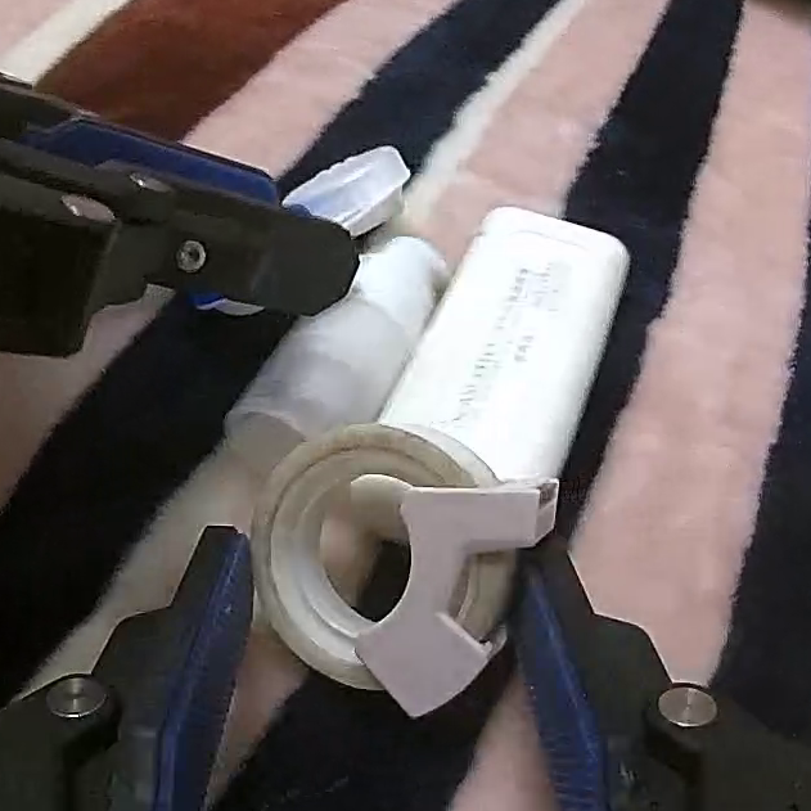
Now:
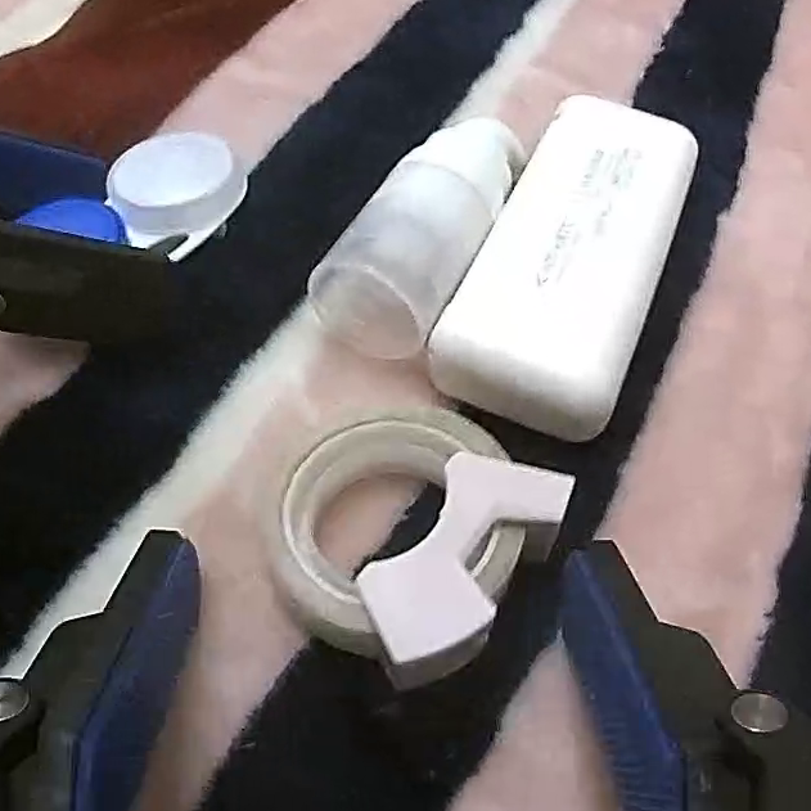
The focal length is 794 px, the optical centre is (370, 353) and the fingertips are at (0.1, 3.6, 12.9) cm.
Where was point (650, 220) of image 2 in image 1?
[576, 340]
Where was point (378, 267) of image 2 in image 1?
[291, 411]
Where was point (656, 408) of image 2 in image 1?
[581, 538]
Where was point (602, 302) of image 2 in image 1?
[526, 430]
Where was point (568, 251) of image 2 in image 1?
[490, 376]
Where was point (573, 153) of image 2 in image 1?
[497, 272]
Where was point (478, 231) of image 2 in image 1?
[399, 359]
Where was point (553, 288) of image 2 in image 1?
[475, 418]
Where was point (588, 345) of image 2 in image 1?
[514, 470]
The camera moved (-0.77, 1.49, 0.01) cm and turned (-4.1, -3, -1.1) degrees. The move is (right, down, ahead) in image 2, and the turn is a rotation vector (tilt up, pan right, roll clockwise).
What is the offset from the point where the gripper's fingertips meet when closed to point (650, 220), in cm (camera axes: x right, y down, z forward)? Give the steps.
In image 1: (576, 340)
Lens distortion: too large to triangulate
Depth by eye: about 15.3 cm
Right of the camera: about 5.7 cm
Down from the camera: about -2.7 cm
From the fingertips = (right, down, depth) - fingertips = (5.7, -2.7, 15.3) - (0.1, 3.6, 12.9) = (5.6, -6.3, 2.4) cm
Between the fingers? no
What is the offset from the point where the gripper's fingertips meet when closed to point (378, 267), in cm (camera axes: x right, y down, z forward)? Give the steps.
In image 1: (291, 411)
Lens distortion: small
With the camera's turn undone = (291, 411) rotated by (4.1, 3, 1.1) degrees = (332, 353)
Disparity in y = 353 - 267 = 86 px
Pixels from centre = 353 - 353 = 0 px
Depth = (focal length * move down - pixels from centre * move ahead) / disparity = (794 * 1.49 - 0 * 0.01) / 86 = (1183.06 - 0) / 86 = 1183.06 / 86 = 13.8 cm
Right of the camera = (x - centre x) * depth / focal length = (378 - 370) * 13.8 / 794 = 0.1 cm
Down from the camera = (y - centre y) * depth / focal length = (267 - 353) * 13.8 / 794 = -1.5 cm
From the fingertips = (right, down, depth) - fingertips = (0.1, -1.5, 13.8) - (0.1, 3.6, 12.9) = (0.0, -5.1, 0.9) cm
Between the fingers? no
